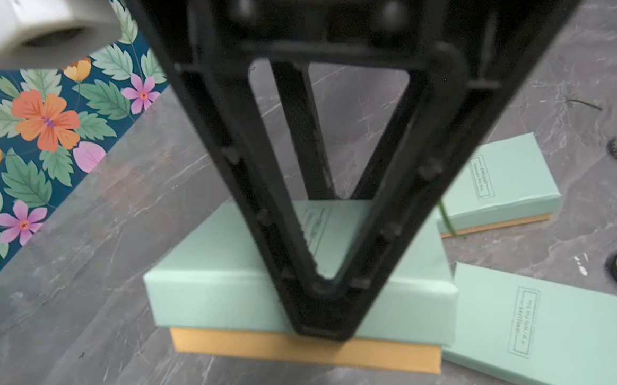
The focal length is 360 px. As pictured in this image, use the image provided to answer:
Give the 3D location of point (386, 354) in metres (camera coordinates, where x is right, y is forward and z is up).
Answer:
(0.021, 0.091, -0.040)

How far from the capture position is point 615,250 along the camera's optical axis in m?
0.202

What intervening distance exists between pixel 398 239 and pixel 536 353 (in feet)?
0.479

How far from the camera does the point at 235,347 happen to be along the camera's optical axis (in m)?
0.099

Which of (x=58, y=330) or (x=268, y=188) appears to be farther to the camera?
(x=58, y=330)

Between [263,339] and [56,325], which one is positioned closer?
[263,339]

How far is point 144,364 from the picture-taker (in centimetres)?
29.3

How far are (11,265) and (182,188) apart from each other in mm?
255

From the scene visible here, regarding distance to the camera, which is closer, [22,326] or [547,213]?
[547,213]

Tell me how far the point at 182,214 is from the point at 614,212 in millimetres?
369

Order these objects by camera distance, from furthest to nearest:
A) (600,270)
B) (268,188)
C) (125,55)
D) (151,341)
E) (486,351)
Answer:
(125,55)
(151,341)
(600,270)
(486,351)
(268,188)

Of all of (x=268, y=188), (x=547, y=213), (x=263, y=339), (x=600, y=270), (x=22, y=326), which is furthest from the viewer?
(x=22, y=326)

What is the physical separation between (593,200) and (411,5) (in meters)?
0.246

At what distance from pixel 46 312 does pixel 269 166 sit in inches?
16.86

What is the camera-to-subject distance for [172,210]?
402 mm

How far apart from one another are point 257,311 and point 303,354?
17 millimetres

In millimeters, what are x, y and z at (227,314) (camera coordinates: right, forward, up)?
(-21, 95, -31)

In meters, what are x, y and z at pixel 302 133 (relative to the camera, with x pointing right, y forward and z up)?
(-0.002, 0.137, 0.020)

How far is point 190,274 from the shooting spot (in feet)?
0.311

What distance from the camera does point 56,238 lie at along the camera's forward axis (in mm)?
458

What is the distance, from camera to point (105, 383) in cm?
29.7

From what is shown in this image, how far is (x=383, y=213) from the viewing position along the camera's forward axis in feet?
0.225

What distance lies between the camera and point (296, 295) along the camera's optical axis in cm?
8.3
